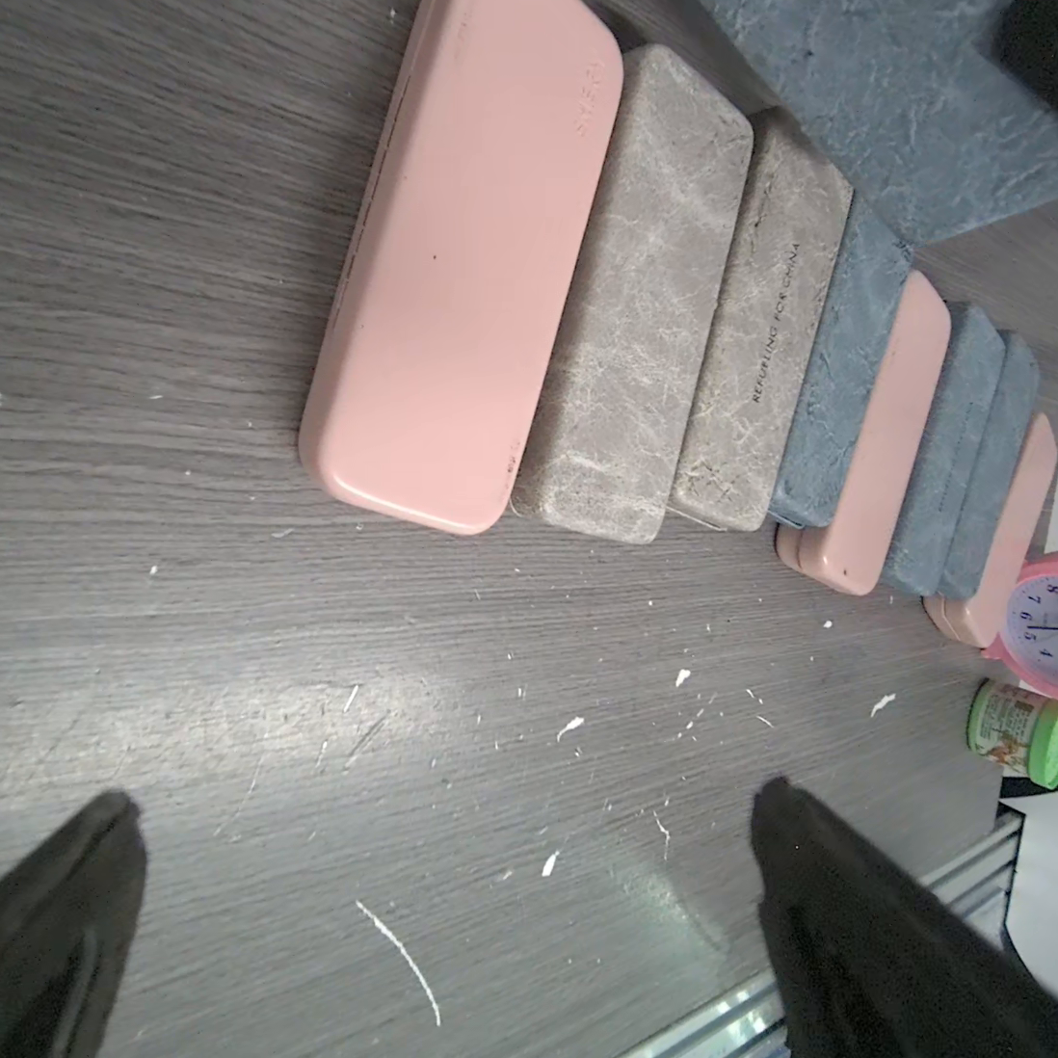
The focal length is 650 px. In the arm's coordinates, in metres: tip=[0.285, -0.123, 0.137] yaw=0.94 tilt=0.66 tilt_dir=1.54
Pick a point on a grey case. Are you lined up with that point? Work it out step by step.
Grey case: pixel (761, 330)
Where the gripper would land if lowered straight down: (221, 604)
Error right in the picture: about 0.212 m
Error up in the picture: about 0.082 m
Picture right, in the arm's axes = (cos(yaw), sin(yaw)) = (cos(0.94), sin(0.94)) = (0.590, 0.808)
Picture up, in the arm's axes = (-sin(yaw), cos(yaw)) = (-0.808, 0.590)
Move = error right * picture right + error up * picture up = 0.212 * (0.590, 0.808) + 0.082 * (-0.808, 0.590) = (0.059, 0.220) m
Target = tip + move = (0.285, -0.123) + (0.059, 0.220) = (0.344, 0.097) m
Distance to move = sqrt(0.059^2 + 0.220^2) = 0.228 m
Lined up (within 0.02 m)? 0.228 >= 0.02, so no
